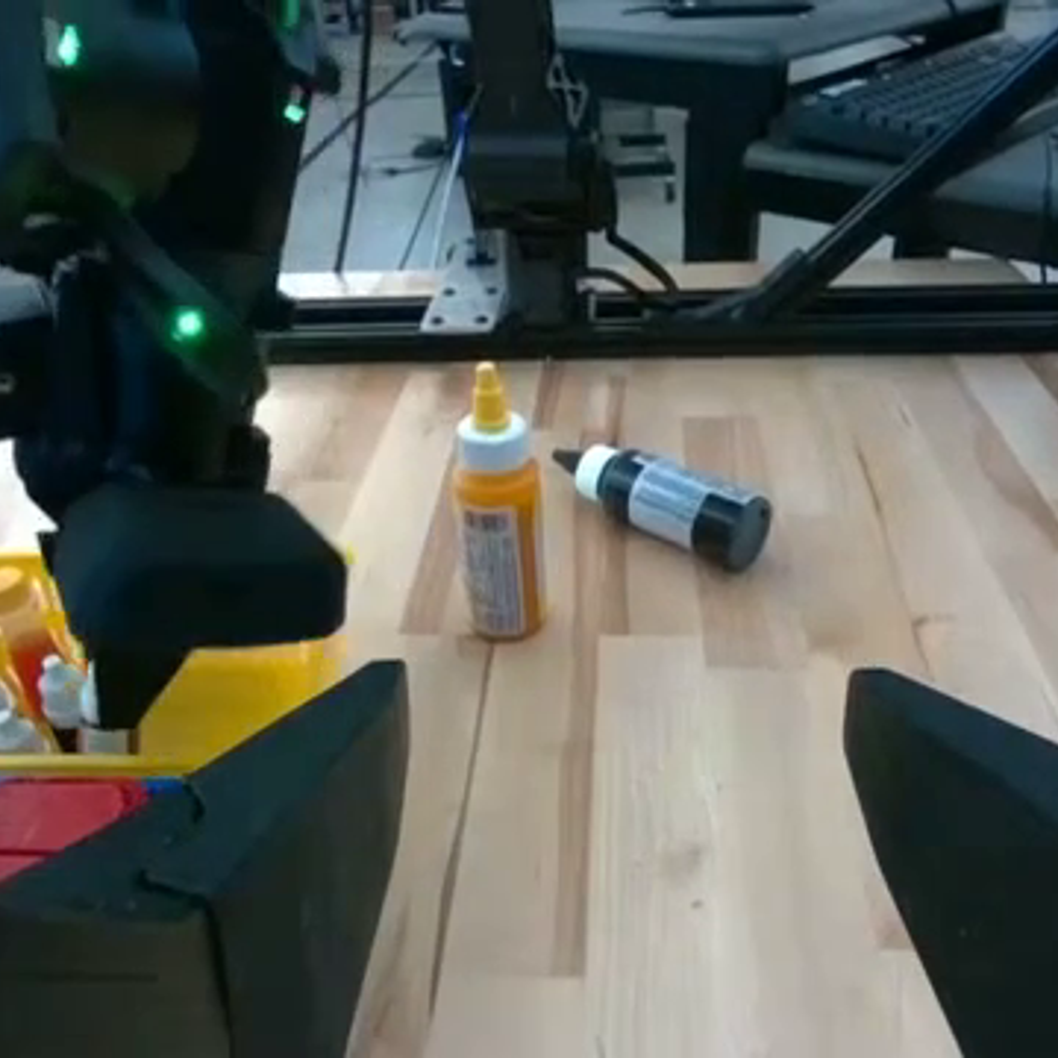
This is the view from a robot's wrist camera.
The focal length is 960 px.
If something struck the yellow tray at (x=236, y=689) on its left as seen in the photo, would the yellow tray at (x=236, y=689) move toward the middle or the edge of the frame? The middle
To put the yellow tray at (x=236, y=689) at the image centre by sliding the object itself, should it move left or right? Right
